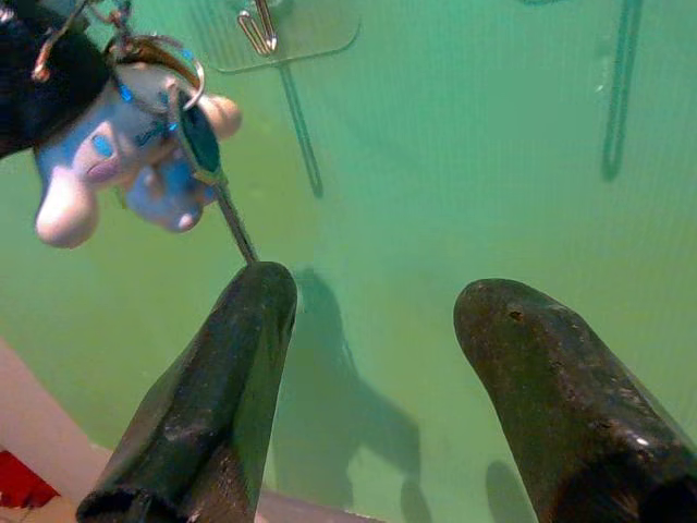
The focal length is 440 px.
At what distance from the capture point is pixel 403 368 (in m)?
0.204

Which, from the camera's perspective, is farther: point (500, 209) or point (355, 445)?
point (355, 445)

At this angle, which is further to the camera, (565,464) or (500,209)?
(500,209)

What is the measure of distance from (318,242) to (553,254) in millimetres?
88

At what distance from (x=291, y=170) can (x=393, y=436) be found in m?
0.154

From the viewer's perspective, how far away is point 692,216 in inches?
5.07

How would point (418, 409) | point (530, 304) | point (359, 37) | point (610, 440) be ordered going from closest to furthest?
point (610, 440)
point (530, 304)
point (359, 37)
point (418, 409)

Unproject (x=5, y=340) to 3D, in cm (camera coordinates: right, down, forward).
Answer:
(-26.7, 6.5, 34.2)

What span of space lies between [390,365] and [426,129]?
0.112 metres

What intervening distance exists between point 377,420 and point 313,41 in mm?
183

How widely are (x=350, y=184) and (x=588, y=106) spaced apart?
79 millimetres

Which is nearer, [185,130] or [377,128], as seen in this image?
[185,130]

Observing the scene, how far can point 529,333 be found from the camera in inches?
2.92

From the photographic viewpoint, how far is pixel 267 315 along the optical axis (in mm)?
79

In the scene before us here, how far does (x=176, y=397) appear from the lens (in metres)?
0.060

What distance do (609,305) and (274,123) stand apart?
5.30 inches

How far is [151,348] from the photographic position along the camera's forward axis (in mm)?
270

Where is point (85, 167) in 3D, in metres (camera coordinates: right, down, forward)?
(-0.058, -0.020, 0.097)

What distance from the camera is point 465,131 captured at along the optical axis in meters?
0.138

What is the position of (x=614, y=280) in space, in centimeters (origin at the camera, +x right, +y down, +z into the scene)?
(9.0, 0.8, 14.8)

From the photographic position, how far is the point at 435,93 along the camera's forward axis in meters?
0.135

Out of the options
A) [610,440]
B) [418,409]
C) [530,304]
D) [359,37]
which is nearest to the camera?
[610,440]

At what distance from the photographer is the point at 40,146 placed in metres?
0.095
